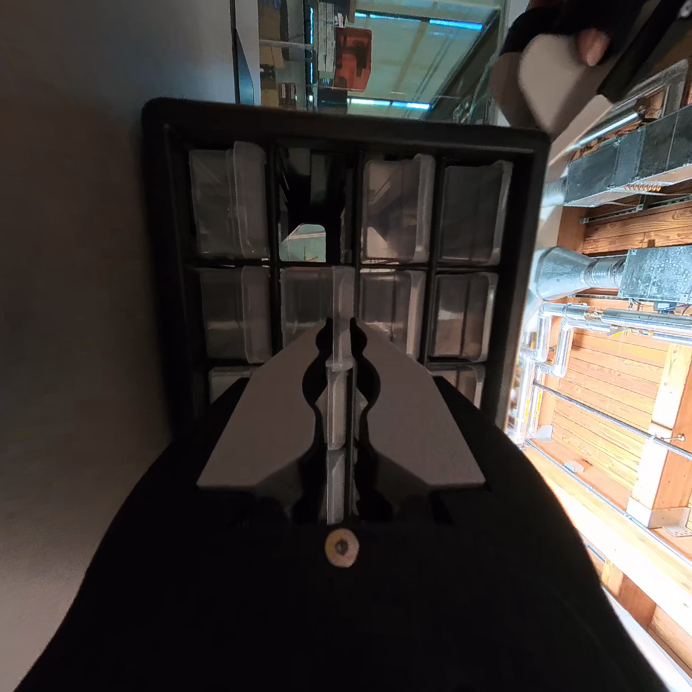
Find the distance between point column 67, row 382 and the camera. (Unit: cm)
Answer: That's 10.0 centimeters.
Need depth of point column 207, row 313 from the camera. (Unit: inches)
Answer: It's about 6.6 inches away.
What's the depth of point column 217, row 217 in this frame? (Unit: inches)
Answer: Depth: 6.2 inches.
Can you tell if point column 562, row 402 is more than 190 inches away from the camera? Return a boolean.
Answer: False
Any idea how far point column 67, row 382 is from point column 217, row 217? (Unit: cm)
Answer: ~10.4 centimeters
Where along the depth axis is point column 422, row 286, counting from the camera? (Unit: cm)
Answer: Close to 17.6 centimeters.
